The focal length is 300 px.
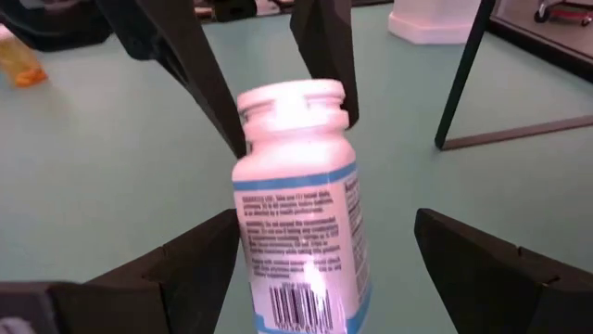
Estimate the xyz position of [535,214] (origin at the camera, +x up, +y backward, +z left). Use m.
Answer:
(-0.031, -0.198, -0.159)

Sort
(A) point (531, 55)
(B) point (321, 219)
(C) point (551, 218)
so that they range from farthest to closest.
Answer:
(A) point (531, 55) > (C) point (551, 218) > (B) point (321, 219)

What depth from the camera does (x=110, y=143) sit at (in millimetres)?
282

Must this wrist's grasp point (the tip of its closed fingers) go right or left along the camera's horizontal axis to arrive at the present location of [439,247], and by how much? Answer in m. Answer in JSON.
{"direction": "right", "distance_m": 0.032}

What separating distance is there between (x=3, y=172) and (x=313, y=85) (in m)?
0.313

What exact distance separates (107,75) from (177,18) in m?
0.365

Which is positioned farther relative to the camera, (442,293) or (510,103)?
(510,103)

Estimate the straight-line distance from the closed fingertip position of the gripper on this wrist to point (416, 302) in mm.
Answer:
93

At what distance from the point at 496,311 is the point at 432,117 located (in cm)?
24.6

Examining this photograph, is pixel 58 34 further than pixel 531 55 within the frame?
No

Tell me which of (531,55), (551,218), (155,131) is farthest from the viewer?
(531,55)

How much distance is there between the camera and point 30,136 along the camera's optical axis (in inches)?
11.77

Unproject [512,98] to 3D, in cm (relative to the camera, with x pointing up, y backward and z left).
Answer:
(7.0, -29.9, -21.6)

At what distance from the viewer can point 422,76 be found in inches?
13.47

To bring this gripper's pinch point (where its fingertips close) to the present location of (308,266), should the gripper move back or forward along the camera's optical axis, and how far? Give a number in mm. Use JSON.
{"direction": "back", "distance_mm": 22}

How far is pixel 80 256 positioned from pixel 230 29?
1.337 ft

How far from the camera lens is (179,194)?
0.754 ft

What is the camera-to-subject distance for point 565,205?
20.3 cm

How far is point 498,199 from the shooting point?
0.686 feet

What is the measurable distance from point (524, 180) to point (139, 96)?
0.383 metres

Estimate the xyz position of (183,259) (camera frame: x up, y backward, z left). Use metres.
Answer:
(-0.020, -0.067, 0.026)

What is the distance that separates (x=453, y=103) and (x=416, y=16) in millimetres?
234

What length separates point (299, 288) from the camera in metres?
0.089

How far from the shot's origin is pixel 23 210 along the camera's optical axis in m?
0.227

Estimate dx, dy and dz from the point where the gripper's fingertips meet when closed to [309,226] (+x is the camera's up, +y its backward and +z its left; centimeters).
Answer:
(0.2, 2.2, 0.7)

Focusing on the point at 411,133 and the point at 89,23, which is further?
the point at 411,133

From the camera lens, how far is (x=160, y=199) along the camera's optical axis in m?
0.228
